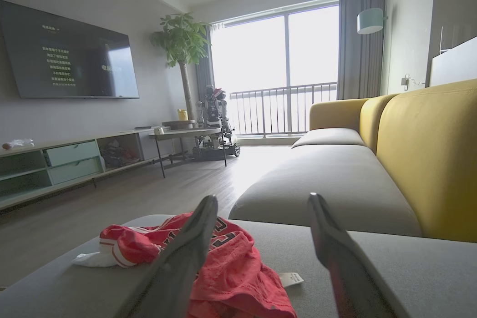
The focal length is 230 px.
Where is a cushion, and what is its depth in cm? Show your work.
Position in the image: (316, 138)
Opposite edges: (301, 138), (359, 136)
Size in the image = sqrt((359 - 301)^2 + (138 - 136)^2) = 58 px
Real size ≈ 47.7 cm
Depth = focal length * real size / size in the image = 230 * 47.7 / 58 = 189.2 cm
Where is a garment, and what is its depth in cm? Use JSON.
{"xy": [239, 292], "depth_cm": 24.7}
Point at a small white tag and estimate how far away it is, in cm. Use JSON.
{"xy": [291, 279], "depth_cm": 32.8}
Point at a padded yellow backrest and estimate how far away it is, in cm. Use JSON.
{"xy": [464, 137], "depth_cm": 46.8}
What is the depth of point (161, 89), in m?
3.045
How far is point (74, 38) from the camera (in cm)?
198.5
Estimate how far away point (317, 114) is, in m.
2.616
